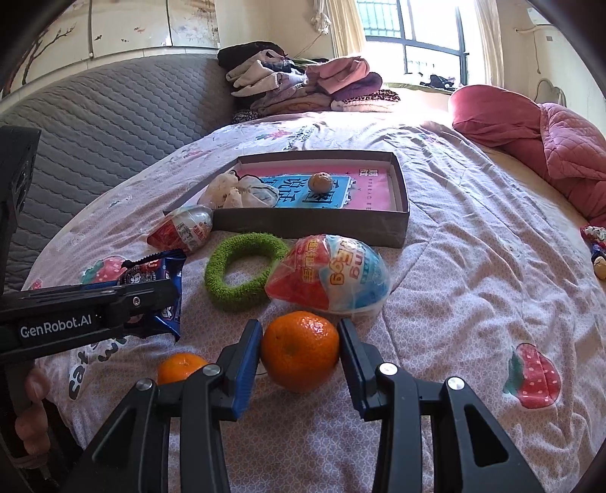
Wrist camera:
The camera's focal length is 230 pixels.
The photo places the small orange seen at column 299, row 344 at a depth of 3.9 inches.
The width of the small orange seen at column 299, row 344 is 1.4 inches.
